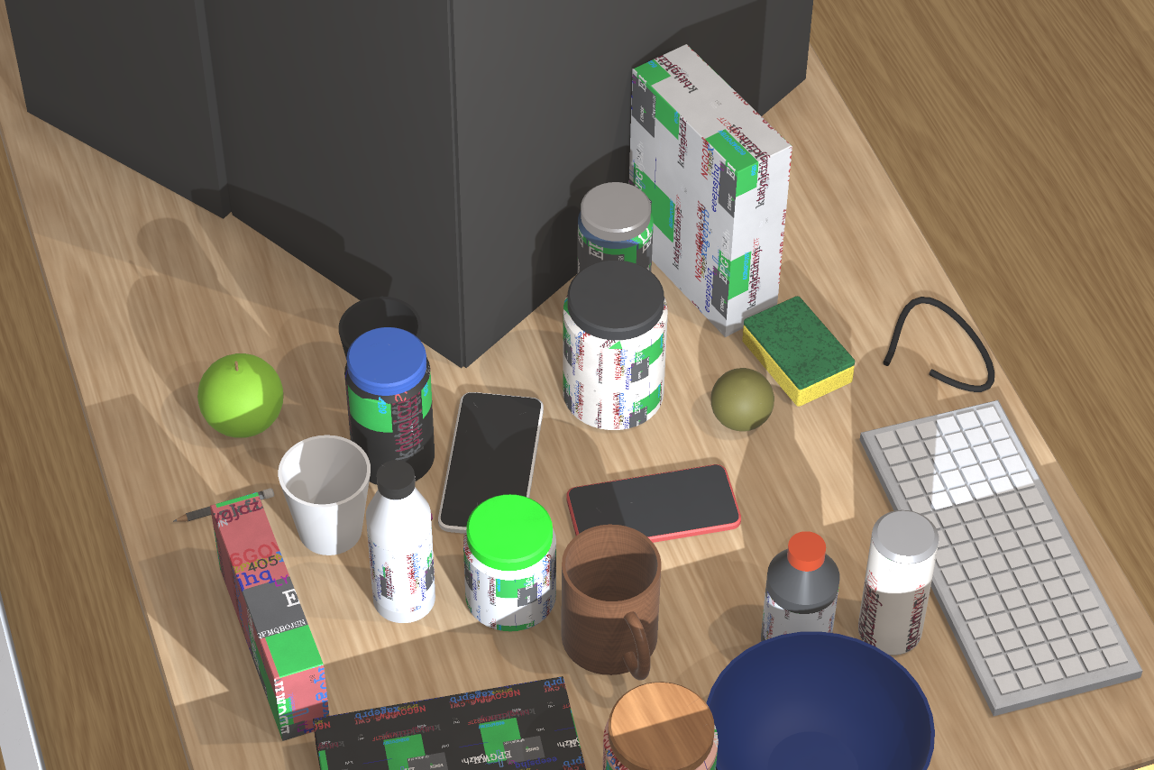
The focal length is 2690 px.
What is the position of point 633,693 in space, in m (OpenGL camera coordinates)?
(0.042, -0.231, -2.013)

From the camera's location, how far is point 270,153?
7.916 feet

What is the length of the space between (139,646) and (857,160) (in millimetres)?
1073

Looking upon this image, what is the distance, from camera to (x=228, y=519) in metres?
2.188

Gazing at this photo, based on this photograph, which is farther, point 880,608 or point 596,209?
point 596,209

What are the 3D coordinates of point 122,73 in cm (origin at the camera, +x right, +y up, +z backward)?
(-41.7, 28.6, -246.7)

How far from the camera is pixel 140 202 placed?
2.543 m

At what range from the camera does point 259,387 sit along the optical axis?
2.315m

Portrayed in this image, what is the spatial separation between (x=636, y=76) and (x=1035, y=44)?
1565 mm

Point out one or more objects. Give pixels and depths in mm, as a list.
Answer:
- jar (390, 399): 2231 mm

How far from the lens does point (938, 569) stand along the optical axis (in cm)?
225.3

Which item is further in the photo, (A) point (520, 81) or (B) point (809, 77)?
(B) point (809, 77)

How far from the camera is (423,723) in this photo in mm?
2120

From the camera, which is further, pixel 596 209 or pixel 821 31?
pixel 821 31

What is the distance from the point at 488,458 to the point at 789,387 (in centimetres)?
27.6

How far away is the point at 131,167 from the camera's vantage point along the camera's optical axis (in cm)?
256.6

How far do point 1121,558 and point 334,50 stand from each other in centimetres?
138.0

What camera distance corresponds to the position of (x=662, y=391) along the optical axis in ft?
7.768
